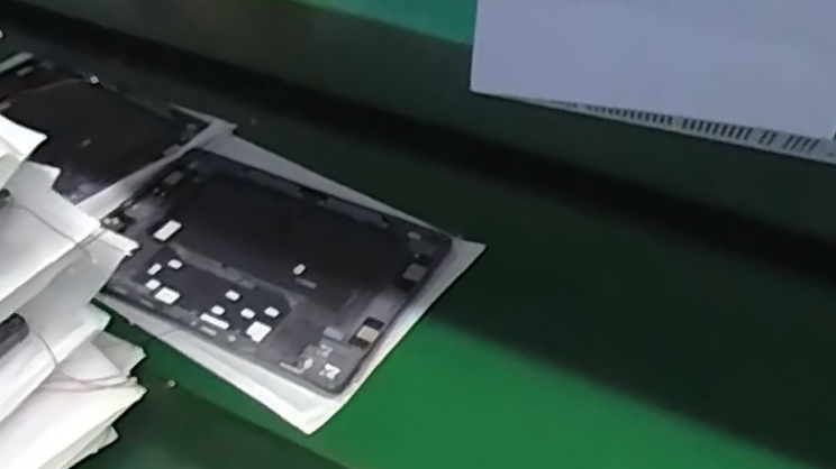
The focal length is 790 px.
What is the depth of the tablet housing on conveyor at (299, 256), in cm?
59.5
